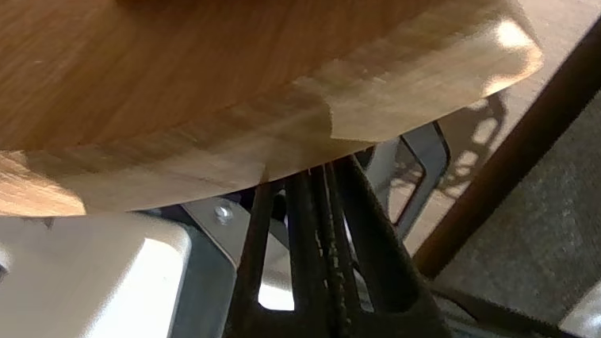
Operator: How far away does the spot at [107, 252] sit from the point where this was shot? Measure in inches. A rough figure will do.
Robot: ~10 in
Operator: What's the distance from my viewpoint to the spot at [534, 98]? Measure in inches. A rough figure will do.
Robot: ~31 in
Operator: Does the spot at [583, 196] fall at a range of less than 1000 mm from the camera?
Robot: yes
